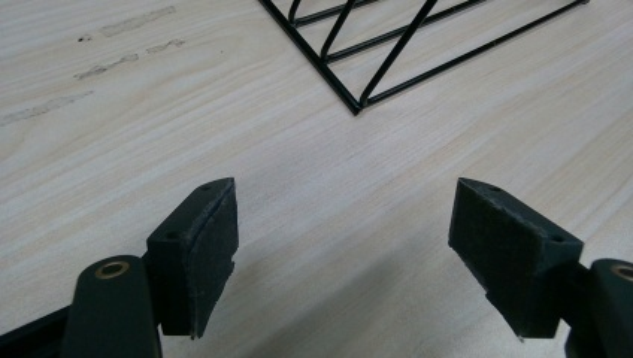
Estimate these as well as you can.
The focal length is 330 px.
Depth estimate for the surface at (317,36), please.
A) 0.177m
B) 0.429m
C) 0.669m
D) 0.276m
A) 0.177m
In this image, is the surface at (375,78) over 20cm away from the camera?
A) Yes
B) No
B) No
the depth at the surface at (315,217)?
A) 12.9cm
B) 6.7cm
A) 12.9cm
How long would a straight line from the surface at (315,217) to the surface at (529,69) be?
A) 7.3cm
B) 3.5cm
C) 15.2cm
C) 15.2cm
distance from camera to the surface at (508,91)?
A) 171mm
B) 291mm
A) 171mm
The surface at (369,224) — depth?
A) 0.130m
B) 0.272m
A) 0.130m
